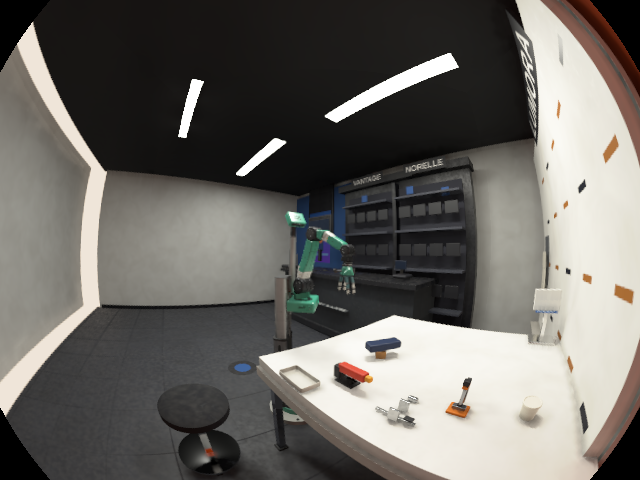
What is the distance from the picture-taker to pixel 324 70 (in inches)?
61.63

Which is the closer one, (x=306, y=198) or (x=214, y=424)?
(x=214, y=424)

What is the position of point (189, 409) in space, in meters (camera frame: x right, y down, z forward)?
(-0.693, 0.899, 0.756)

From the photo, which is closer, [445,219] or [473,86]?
[473,86]

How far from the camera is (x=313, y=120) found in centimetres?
244.9

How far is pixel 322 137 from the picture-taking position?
2891 millimetres

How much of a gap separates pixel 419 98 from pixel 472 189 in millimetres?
1463

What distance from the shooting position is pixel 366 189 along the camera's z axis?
12.859 feet

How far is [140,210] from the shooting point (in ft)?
11.91

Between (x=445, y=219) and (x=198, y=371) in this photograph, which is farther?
(x=445, y=219)

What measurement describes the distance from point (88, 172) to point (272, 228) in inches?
200.50

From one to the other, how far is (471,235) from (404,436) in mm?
2711

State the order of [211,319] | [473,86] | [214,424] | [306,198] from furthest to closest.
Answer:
[306,198] > [211,319] > [473,86] > [214,424]

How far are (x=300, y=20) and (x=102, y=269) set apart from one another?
17.863 feet

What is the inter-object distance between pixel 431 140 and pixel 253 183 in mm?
4043

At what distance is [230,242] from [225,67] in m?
4.20

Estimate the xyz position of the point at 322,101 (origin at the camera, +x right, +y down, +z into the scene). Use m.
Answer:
(0.027, -1.519, 2.055)

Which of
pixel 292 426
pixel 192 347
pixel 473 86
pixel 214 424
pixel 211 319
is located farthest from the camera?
pixel 211 319

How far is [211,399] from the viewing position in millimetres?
897

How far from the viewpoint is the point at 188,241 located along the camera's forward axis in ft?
14.35

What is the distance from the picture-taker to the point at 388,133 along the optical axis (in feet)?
8.70

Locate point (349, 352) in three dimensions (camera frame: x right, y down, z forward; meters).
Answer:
(0.181, 0.692, 1.208)

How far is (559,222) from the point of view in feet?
3.17
